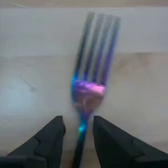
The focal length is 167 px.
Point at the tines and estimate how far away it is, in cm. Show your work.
Position in the image: (99, 31)
Endpoints: (79, 44), (113, 51)
Size in pixels = sqrt((113 - 79)^2 + (51 - 44)^2) = 35 px
Real size ≈ 2.6 cm
Depth = focal length * real size / size in pixels = 167 * 2.6 / 35 = 12.4 cm
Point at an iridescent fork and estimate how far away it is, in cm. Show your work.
Position in the image: (94, 56)
Endpoints: (71, 95), (101, 102)
Size in pixels = sqrt((101 - 71)^2 + (102 - 95)^2) = 31 px
Real size ≈ 2.2 cm
Depth = focal length * real size / size in pixels = 167 * 2.2 / 31 = 11.9 cm
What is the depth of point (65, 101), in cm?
11.3
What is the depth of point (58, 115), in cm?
10.9
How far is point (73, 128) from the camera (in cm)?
10.8
